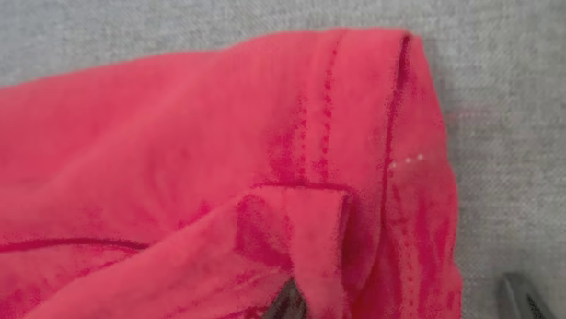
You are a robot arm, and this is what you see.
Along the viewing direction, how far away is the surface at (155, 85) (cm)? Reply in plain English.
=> Around 11.9 centimetres.
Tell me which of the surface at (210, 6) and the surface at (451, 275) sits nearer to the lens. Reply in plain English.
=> The surface at (451, 275).
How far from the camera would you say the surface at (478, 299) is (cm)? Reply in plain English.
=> Approximately 8.3 centimetres.
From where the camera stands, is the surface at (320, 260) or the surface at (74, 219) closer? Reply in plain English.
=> The nearer one is the surface at (320, 260).
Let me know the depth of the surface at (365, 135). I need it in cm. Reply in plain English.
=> 8.8 centimetres.
